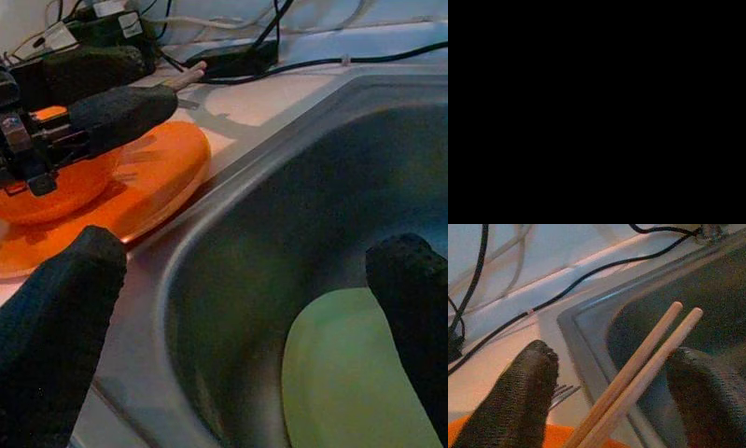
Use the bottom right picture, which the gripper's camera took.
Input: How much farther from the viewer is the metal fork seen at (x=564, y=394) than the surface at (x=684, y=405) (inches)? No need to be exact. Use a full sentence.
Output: Along the optical axis, the metal fork seen at (x=564, y=394) is offset behind the surface at (x=684, y=405) by 7 inches.
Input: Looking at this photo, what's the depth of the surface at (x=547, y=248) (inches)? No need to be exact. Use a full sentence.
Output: The depth of the surface at (x=547, y=248) is 16 inches.
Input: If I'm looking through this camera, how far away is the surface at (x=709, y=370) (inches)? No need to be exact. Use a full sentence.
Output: The distance between the lens and the surface at (x=709, y=370) is 3 inches.
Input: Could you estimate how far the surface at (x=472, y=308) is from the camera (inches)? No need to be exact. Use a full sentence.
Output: The surface at (x=472, y=308) sits 16 inches from the camera.
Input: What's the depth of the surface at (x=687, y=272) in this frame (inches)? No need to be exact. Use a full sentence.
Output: The range from the camera to the surface at (x=687, y=272) is 16 inches.
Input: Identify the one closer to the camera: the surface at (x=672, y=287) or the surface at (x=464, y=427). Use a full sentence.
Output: For the surface at (x=672, y=287) versus the surface at (x=464, y=427), closer to the camera is the surface at (x=464, y=427).
